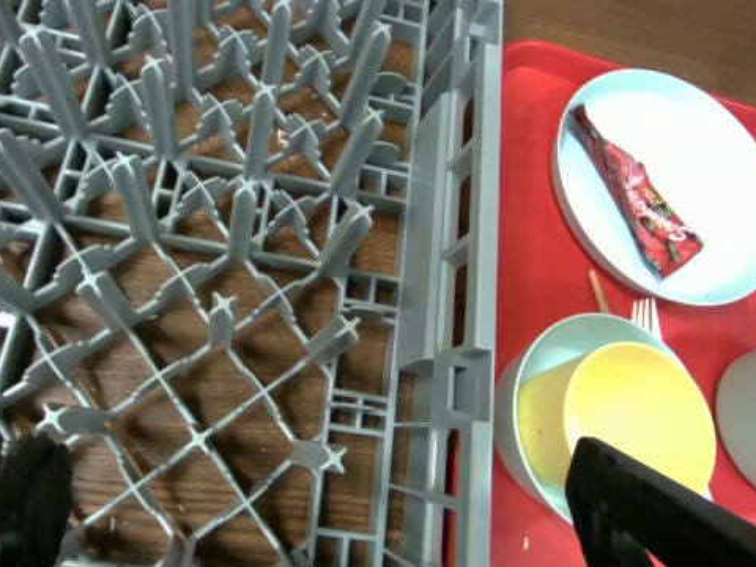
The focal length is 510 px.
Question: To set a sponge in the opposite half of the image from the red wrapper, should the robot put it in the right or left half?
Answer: Left

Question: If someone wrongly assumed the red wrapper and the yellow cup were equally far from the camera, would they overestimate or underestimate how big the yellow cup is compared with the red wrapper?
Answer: Overestimate

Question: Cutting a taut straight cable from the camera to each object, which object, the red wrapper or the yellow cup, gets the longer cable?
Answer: The red wrapper

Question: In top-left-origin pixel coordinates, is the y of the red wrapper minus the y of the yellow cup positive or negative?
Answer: Negative

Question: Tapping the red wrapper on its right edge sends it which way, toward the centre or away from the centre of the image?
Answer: Toward the centre

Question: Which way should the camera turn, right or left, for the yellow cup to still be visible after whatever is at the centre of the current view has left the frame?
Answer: Right

